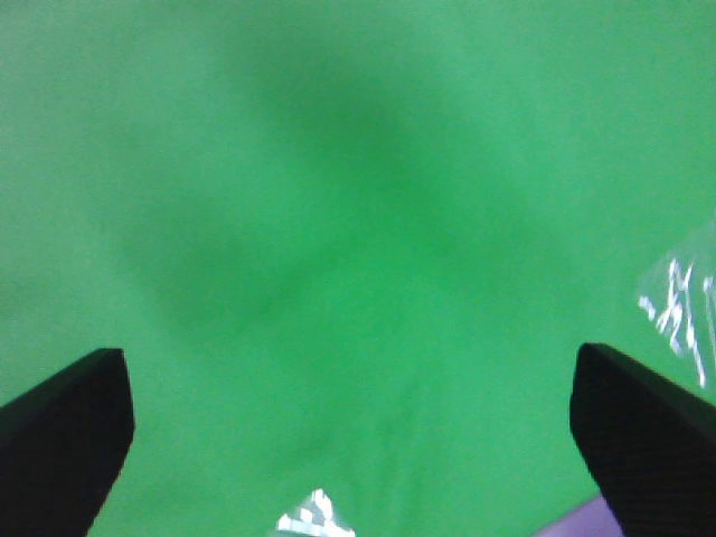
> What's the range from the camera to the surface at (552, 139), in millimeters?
roughly 238 mm
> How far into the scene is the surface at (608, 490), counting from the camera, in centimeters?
roughly 10.9 cm
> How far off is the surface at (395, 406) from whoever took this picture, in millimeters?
roughly 244 mm
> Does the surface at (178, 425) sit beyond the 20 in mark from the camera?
no
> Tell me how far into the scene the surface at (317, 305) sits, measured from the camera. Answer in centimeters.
roughly 24.0 cm
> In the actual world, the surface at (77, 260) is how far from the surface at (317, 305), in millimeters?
roughly 101 mm
